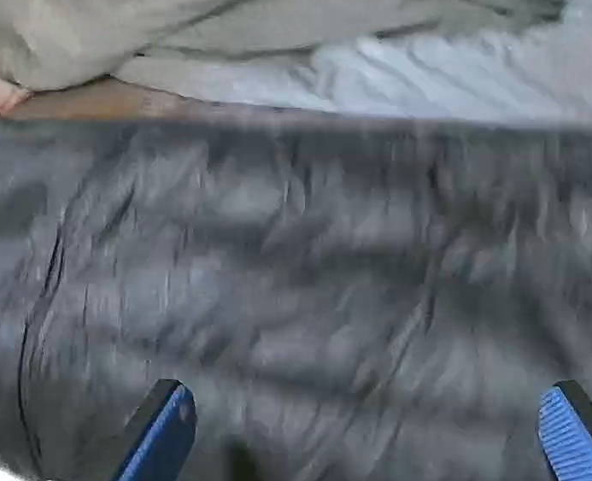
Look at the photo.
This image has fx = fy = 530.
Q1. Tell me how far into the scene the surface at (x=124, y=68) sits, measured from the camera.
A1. 678 mm

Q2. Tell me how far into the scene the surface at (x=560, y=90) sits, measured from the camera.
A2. 412 mm

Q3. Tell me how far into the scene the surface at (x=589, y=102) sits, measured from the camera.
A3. 407 mm

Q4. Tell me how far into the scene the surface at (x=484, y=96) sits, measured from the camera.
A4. 437 mm

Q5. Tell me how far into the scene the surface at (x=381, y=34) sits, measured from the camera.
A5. 554 mm

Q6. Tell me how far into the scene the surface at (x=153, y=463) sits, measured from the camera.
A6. 93 mm

